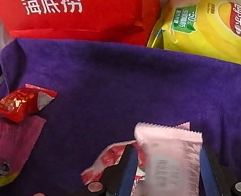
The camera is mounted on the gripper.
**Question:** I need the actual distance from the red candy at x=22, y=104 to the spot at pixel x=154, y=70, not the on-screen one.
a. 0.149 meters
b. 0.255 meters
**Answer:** a. 0.149 meters

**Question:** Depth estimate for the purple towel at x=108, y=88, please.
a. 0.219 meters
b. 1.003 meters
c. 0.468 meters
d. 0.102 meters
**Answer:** a. 0.219 meters

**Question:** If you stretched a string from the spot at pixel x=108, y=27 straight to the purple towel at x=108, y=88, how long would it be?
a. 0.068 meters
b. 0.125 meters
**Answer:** a. 0.068 meters

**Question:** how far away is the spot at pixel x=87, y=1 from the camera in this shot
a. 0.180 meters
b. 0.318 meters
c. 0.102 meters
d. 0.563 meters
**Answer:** a. 0.180 meters

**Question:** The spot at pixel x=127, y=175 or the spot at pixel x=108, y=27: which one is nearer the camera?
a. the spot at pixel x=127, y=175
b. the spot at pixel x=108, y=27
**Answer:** a. the spot at pixel x=127, y=175

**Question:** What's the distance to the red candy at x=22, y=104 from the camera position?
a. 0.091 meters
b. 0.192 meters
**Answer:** b. 0.192 meters

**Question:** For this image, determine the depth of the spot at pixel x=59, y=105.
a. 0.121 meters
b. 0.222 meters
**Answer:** b. 0.222 meters

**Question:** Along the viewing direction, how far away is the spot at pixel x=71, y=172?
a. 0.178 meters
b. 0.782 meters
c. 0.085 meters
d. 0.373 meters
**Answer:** a. 0.178 meters

